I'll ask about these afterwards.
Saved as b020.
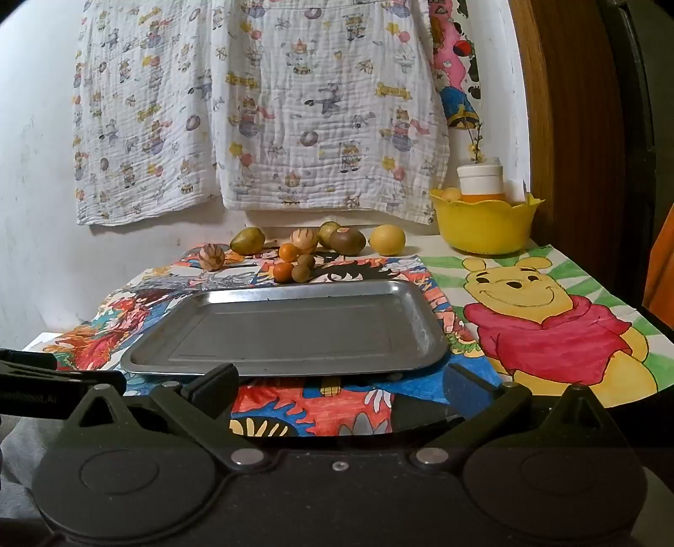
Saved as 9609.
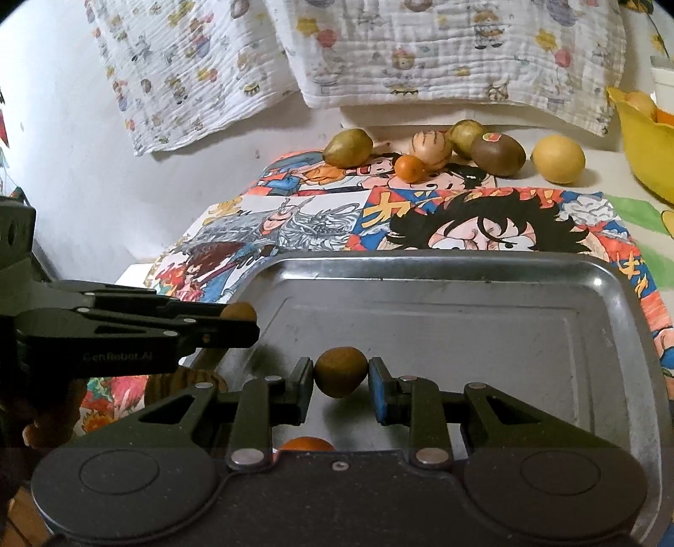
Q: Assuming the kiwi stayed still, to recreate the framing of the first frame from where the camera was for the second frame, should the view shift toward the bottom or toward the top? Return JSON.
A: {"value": "toward the top"}
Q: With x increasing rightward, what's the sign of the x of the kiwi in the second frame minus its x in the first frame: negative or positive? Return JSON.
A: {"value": "positive"}
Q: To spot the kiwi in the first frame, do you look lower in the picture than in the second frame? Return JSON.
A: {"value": "yes"}
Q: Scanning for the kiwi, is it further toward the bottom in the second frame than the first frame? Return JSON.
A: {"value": "no"}
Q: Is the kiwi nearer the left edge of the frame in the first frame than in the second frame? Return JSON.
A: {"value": "yes"}
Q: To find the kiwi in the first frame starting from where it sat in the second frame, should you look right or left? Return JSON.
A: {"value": "left"}
